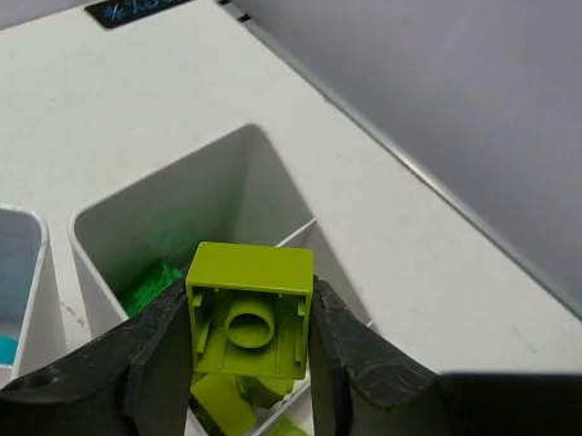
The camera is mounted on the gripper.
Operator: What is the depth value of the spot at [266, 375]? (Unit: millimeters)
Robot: 135 mm
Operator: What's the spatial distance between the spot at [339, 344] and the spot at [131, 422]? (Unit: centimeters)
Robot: 3.9 cm
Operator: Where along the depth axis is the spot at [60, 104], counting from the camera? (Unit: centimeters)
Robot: 36.1 cm
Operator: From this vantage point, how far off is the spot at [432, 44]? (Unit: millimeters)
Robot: 420 mm
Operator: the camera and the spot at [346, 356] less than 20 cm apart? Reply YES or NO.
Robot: YES
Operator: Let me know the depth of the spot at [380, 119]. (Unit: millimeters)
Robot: 488 mm
